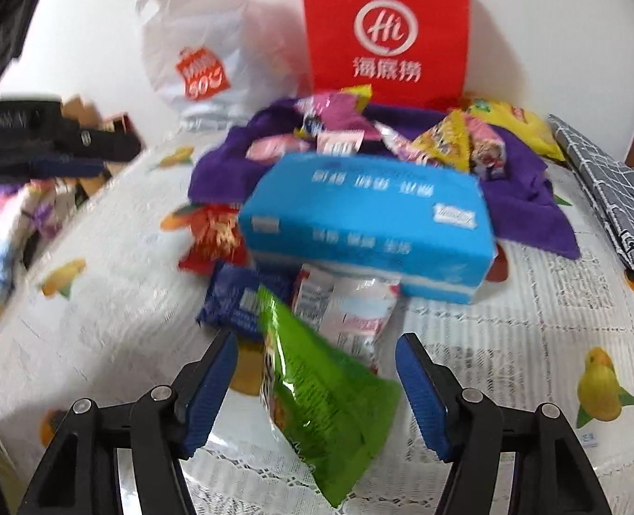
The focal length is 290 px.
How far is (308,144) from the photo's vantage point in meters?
0.319

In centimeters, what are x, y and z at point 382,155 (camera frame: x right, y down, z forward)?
(7.3, -11.5, 30.7)

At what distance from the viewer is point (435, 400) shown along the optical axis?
69 millimetres

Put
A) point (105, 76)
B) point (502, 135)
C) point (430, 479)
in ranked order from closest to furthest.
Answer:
1. point (430, 479)
2. point (502, 135)
3. point (105, 76)

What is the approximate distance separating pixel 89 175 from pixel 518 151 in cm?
44.1

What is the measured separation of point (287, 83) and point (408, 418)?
457 mm

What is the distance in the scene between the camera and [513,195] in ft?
0.796

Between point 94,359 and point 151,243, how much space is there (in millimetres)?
128

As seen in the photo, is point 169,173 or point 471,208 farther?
point 169,173

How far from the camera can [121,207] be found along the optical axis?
0.304 meters

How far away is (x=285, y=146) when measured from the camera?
293 mm

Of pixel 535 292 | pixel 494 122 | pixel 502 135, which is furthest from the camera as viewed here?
pixel 494 122

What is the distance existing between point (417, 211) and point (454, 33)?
12.12 inches

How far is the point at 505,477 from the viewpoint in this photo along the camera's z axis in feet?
0.310

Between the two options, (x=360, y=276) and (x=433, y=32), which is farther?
(x=433, y=32)

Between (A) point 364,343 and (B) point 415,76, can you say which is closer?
(A) point 364,343

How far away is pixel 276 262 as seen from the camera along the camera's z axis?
19.6cm

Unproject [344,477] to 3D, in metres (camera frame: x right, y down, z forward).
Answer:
(0.011, 0.085, 0.089)

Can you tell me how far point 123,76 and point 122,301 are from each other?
27.60 inches

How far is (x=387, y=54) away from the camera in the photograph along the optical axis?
1.042 ft

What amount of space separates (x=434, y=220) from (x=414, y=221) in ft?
0.041

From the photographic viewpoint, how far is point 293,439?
3.53 inches

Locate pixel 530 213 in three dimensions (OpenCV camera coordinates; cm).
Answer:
(18.1, -3.8, 19.5)
